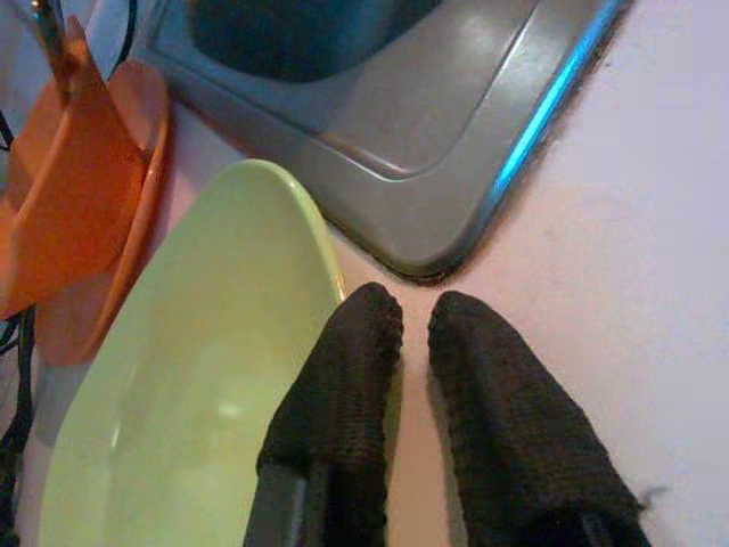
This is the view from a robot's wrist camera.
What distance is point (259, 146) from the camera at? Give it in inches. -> 7.5 inches.
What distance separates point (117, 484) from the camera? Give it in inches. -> 8.2 inches.
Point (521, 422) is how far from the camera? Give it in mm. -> 64 millimeters.
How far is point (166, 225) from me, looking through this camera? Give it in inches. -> 10.0 inches.
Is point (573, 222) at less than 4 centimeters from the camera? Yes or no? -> No.
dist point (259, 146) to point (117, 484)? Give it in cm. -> 16.3 centimeters.
